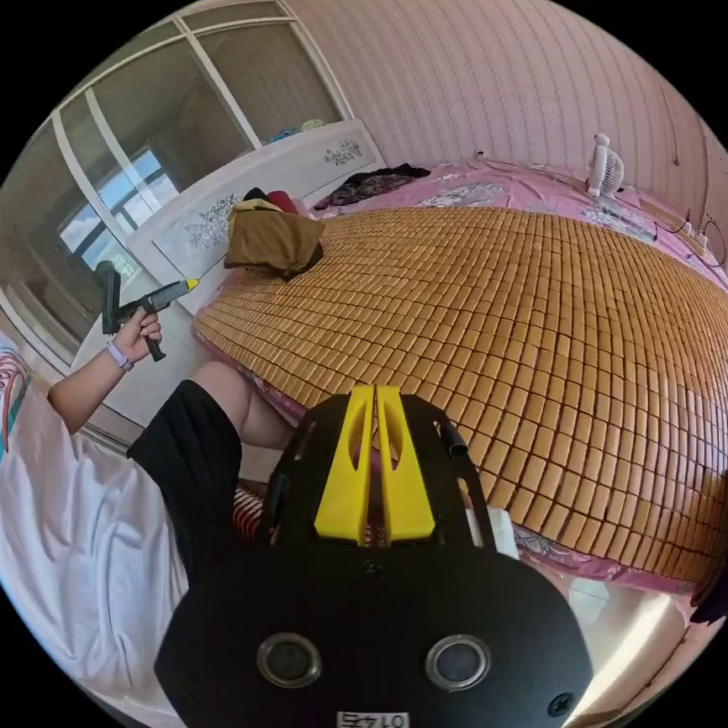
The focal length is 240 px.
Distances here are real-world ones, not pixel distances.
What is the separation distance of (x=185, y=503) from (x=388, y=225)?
0.810 meters

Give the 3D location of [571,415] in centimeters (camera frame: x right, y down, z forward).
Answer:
(23.4, 5.3, 19.9)

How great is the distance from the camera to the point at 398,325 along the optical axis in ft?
1.230

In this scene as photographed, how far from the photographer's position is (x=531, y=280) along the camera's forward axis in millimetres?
336

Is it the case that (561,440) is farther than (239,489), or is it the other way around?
(239,489)

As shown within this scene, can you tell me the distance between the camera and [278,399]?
42.7 centimetres

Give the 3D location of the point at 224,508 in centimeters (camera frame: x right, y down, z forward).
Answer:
(-21.5, 20.9, 27.7)

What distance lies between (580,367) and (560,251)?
30.8cm

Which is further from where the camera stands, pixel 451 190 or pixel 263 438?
pixel 451 190

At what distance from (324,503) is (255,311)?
65.3 cm

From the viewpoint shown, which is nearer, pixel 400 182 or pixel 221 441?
pixel 221 441

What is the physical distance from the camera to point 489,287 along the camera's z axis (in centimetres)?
36.1

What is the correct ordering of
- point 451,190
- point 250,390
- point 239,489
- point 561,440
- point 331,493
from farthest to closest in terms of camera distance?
point 451,190 > point 250,390 > point 239,489 > point 561,440 > point 331,493

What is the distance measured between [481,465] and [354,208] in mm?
1093

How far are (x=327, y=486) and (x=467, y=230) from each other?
0.631 m

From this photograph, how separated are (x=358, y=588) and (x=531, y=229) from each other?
2.243 feet

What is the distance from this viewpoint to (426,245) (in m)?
0.516

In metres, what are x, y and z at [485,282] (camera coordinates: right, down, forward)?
(0.211, -0.148, 0.371)

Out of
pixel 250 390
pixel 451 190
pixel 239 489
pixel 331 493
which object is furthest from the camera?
pixel 451 190

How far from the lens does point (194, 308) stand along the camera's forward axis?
36.01 inches

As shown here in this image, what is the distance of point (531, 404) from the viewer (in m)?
0.226

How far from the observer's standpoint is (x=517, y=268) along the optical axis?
370mm

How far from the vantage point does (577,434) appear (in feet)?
0.604
